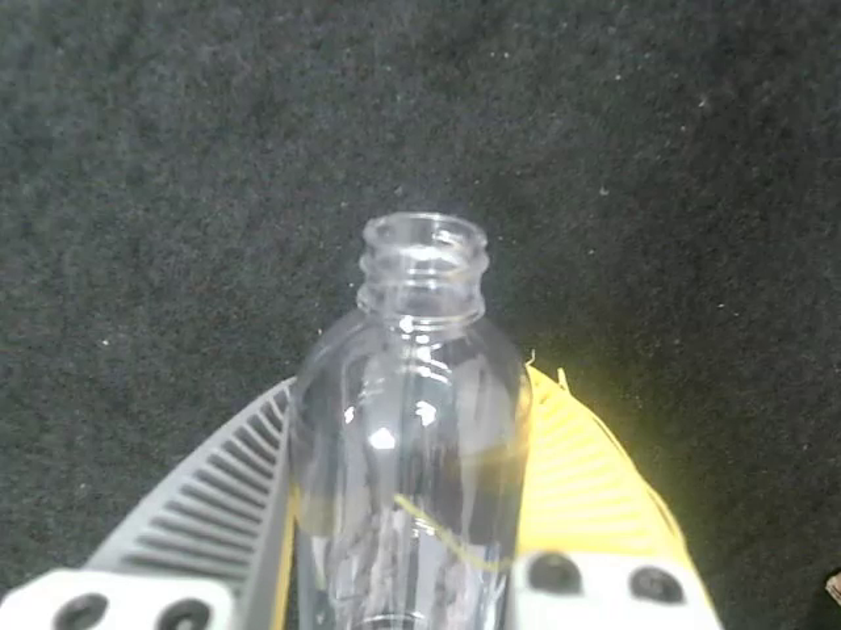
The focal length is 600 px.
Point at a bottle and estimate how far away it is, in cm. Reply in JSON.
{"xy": [363, 449], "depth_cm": 10.2}
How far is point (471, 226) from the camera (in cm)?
12.4
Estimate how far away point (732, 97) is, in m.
0.122
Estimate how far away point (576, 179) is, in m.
0.126
